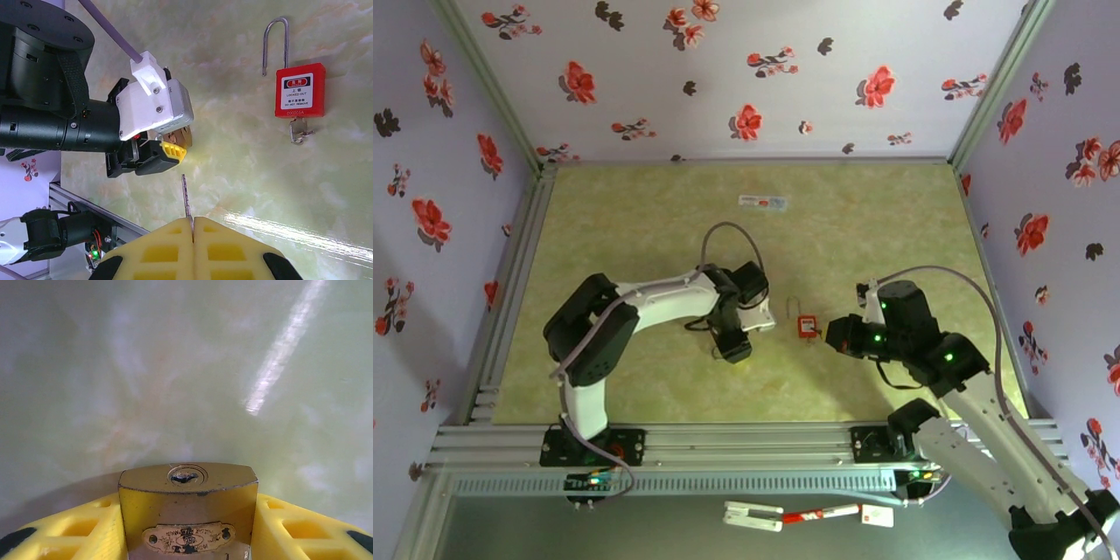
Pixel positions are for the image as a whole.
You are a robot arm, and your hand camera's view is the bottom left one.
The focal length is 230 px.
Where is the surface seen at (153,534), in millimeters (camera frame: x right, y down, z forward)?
(-11, 38, 75)

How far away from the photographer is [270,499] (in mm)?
83

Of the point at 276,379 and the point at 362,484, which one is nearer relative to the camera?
the point at 276,379

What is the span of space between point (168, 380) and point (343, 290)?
2.51 inches

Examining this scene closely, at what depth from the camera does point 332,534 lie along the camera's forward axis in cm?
6.2

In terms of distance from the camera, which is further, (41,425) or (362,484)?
(362,484)

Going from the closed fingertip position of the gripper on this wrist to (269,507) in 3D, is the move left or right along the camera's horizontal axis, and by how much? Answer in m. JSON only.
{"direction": "right", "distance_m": 0.028}

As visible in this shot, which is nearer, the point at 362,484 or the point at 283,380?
the point at 283,380

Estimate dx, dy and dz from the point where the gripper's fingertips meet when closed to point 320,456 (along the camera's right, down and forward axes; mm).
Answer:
(55, -15, 0)

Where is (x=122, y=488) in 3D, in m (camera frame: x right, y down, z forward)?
(-0.021, 0.022, 0.075)

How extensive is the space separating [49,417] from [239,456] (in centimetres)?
7.1

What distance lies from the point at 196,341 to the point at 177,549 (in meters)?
0.069

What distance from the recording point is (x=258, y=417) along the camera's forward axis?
86mm

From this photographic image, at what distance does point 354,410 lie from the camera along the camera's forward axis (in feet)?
0.293

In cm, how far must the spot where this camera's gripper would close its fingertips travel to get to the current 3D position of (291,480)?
4.4

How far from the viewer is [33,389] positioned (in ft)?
0.247

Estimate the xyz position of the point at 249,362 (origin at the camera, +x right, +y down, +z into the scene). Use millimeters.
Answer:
(22, -20, 79)

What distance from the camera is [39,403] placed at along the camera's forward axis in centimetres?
7.7

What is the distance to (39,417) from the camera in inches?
3.10

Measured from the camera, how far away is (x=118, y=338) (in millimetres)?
72

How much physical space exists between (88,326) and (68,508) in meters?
0.071

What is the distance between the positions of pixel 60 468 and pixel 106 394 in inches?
1.37

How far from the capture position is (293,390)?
0.084 m

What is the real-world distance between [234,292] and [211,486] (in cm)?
6.2
